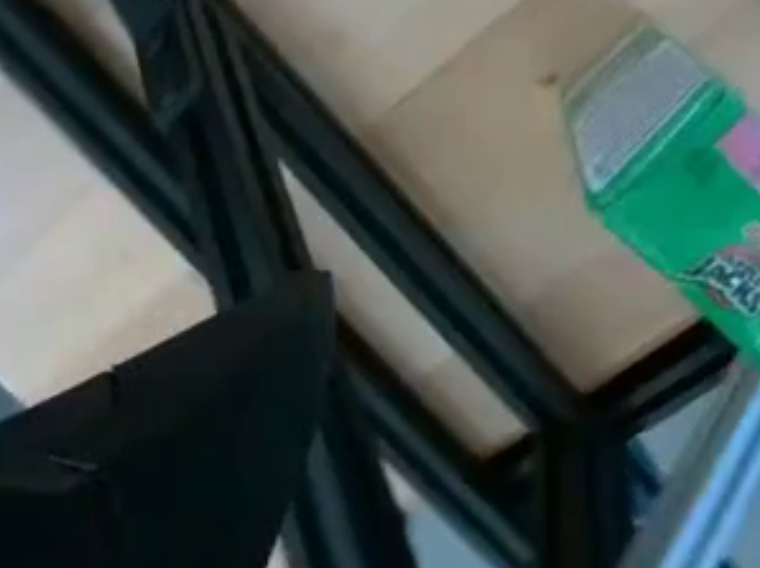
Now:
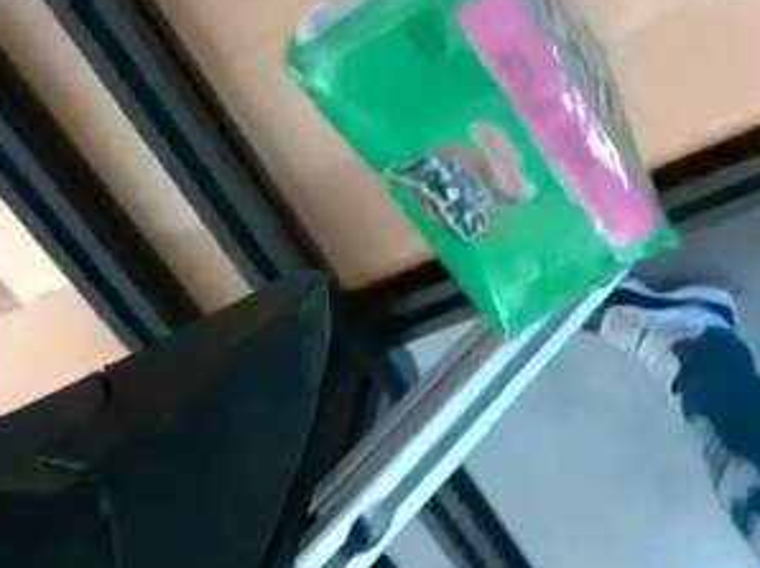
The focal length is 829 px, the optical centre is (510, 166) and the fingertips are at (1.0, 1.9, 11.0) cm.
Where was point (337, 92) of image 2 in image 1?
[634, 225]
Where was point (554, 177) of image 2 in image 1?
out of view
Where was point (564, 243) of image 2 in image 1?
out of view
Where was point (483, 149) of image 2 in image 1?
[754, 242]
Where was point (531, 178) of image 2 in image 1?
out of view
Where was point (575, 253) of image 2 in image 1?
out of view
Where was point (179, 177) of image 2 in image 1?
[440, 325]
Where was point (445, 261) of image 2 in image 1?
[732, 337]
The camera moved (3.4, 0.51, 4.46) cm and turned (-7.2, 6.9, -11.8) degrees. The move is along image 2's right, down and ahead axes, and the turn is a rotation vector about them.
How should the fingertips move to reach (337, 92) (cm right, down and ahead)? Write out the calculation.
Same point in image 1: (634, 225)
Lens distortion: small
Without the rotation = (634, 225) rotated by (7.2, -6.9, 11.8) degrees = (530, 135)
Shift in x = 530 − 337 = 193 px
Pixels from centre = 530 − 510 = 20 px
Depth = (focal length × move right − pixels from centre × move ahead) / shift = (829 × 3.4 − 20 × 4.46) / 193 = (2818.6 − 89.2) / 193 = 2729.4 / 193 = 14.1 cm
Right of the camera = (x − centre x) × depth / focal length = (337 − 510) × 14.1 / 829 = -2.9 cm
Down from the camera = (y − centre y) × depth / focal length = (92 − 166) × 14.1 / 829 = -1.3 cm
From the fingertips = (right, down, depth) − fingertips = (-2.9, -1.3, 14.1) − (1.0, 1.9, 11.0) = (-3.9, -3.2, 3.1) cm
If I closed now, would that point be between the fingertips? no
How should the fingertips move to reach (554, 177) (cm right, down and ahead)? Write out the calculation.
Same point in image 1: out of view, so can't triangulate
Depth by eye ≈ 14.6 cm
Right of the camera = (x − centre x) × depth / focal length = (554 − 510) × 14.6 / 829 = 0.8 cm
Down from the camera = (y − centre y) × depth / focal length = (177 − 166) × 14.6 / 829 = 0.2 cm
From the fingertips = (right, down, depth) − fingertips = (0.8, 0.2, 14.6) − (1.0, 1.9, 11.0) = (-0.2, -1.7, 3.6) cm
If I closed now, would that point be between the fingertips? no
